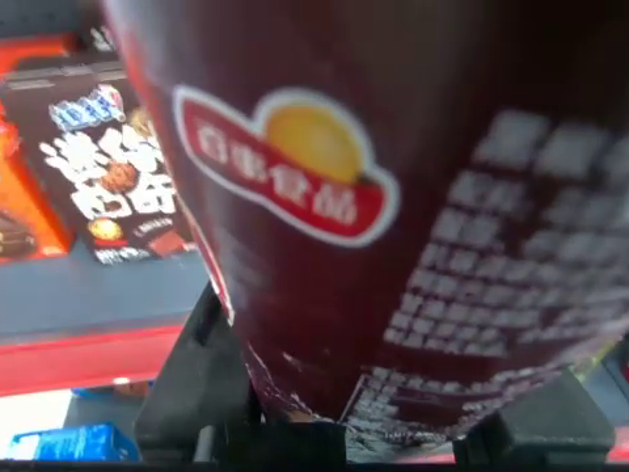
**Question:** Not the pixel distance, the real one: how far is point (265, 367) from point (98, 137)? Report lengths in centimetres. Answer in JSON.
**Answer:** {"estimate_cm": 24.0}

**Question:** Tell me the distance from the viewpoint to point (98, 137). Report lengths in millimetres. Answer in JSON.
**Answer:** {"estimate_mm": 256}

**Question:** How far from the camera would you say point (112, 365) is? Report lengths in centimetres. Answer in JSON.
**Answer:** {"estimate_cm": 30.3}

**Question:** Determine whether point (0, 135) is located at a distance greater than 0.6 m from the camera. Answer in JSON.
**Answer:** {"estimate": false}

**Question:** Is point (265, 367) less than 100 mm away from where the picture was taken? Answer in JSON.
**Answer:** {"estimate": true}

